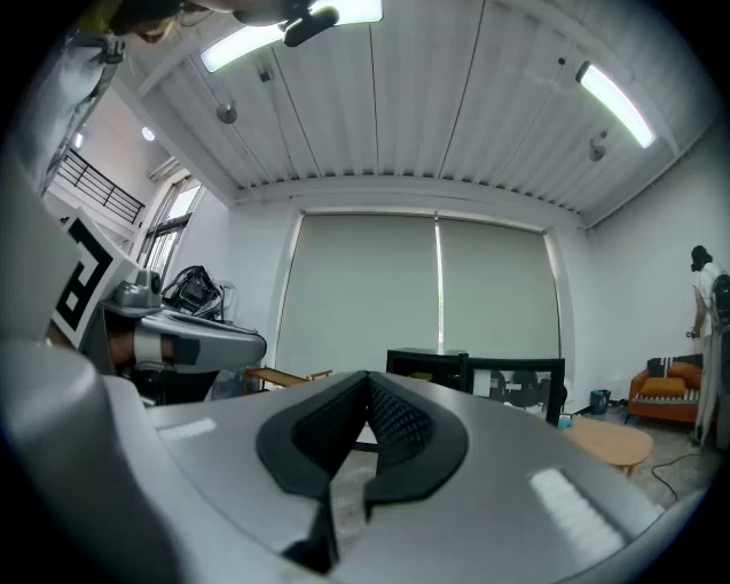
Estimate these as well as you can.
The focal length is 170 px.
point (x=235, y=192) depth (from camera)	198.8 centimeters.
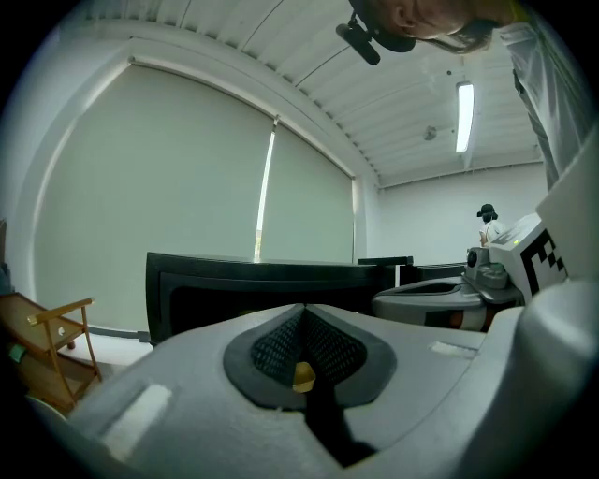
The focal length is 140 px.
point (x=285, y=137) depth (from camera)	141.5 centimeters.
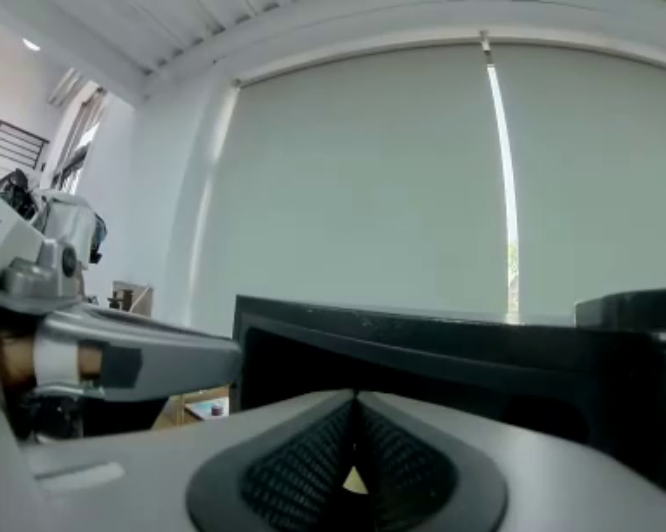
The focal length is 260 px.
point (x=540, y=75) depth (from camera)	95.0 centimeters.
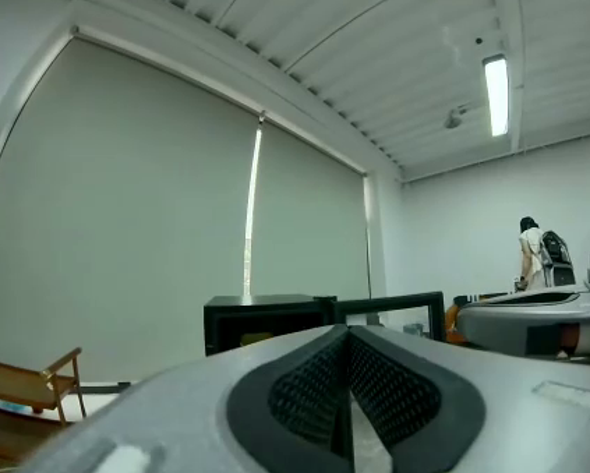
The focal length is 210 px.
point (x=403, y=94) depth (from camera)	171.2 centimeters.
